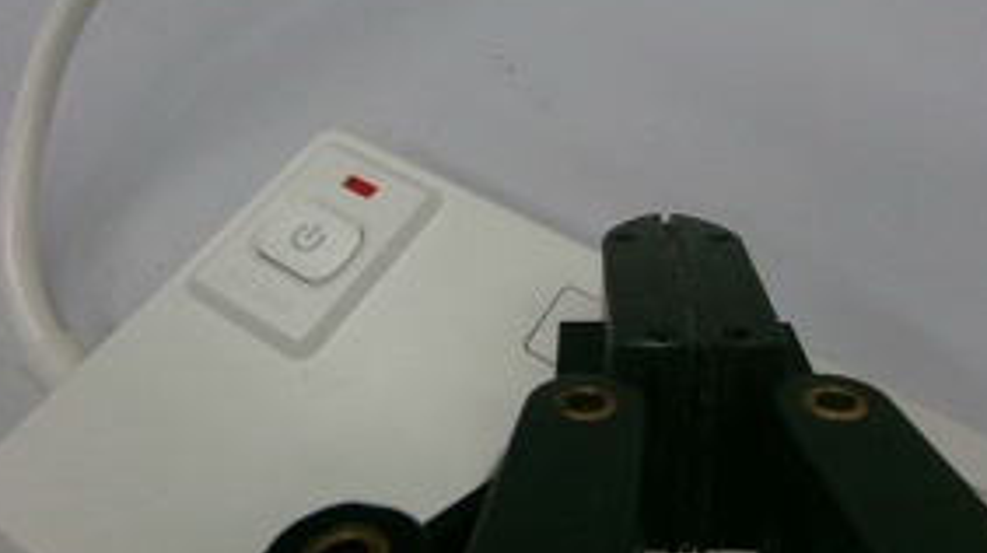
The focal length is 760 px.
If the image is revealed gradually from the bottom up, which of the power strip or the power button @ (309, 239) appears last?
The power button
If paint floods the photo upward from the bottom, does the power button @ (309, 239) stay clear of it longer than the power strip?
Yes
